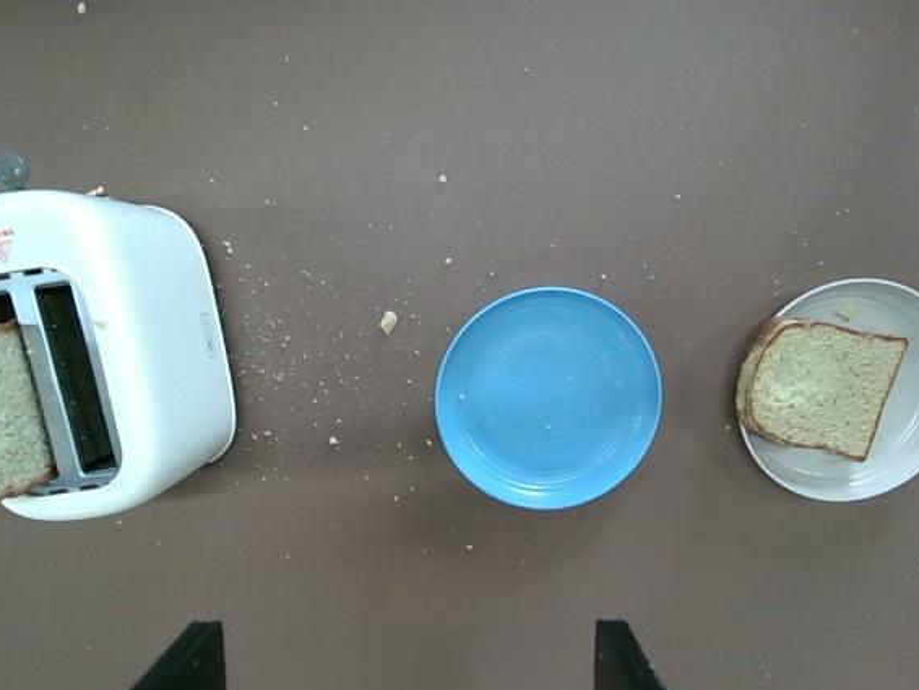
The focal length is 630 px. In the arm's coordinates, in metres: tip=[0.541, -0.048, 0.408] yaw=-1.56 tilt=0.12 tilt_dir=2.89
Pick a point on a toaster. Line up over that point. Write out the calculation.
Toaster: pixel (101, 280)
Spot straight below the gripper: (454, 373)
Offset right in the image ~ -0.221 m
Offset up in the image ~ 0.090 m
Image right, in the arm's axes = (cos(yaw), sin(yaw)) = (cos(-1.56), sin(-1.56)) = (0.011, -1.000)
Image up, in the arm's axes = (-sin(yaw), cos(yaw)) = (1.000, 0.011)
Move = offset right * image right + offset up * image up = -0.221 * (0.011, -1.000) + 0.090 * (1.000, 0.011) = (0.088, 0.222) m
Target = tip + move = (0.541, -0.048) + (0.088, 0.222) = (0.629, 0.174) m
Length of the move = sqrt(0.088**2 + 0.222**2) = 0.239 m
Lined up to begin with (within 0.02 m)? 0.239 >= 0.02, so no
